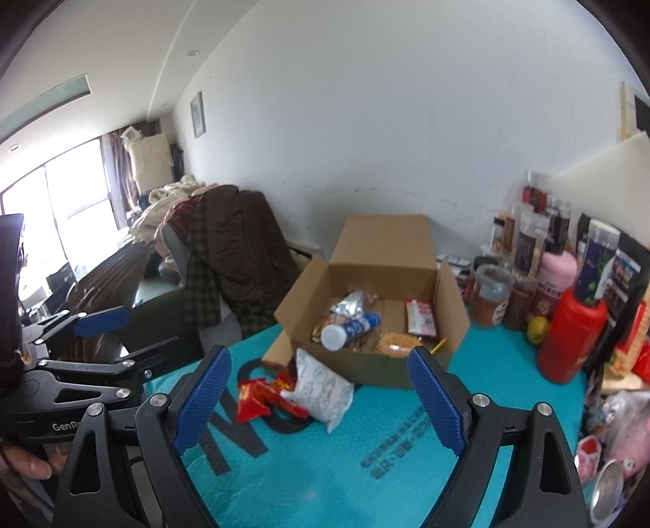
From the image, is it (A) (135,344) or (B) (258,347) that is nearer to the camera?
(B) (258,347)

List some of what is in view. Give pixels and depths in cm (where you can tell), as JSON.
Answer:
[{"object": "red bottle", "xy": [569, 340]}, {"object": "white pouch", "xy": [322, 386], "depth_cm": 29.9}, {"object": "white-capped tube", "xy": [349, 329], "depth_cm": 32.6}, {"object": "teal mat", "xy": [366, 479], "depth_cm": 22.2}, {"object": "open cardboard box", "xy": [313, 284], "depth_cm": 45.2}]

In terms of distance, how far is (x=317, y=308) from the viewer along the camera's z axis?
46.8cm

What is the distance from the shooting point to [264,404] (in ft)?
1.097

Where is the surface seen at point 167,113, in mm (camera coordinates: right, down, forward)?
(-1867, -2007, 2146)

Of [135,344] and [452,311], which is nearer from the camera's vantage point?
[452,311]

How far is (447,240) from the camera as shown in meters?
0.617

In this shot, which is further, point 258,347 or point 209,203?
point 209,203

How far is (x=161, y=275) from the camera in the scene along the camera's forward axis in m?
1.392

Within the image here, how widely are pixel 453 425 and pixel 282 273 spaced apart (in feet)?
3.215

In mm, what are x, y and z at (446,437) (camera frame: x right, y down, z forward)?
(43, 55, 66)

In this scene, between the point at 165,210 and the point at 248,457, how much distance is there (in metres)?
1.847

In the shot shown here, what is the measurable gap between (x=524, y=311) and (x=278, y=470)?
0.500 metres

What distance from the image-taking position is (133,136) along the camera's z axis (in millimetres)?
1965

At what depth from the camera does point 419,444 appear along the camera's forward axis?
25.1 centimetres

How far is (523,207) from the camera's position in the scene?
0.339m

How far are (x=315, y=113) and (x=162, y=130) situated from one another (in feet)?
9.065

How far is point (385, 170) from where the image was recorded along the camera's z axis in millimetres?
676
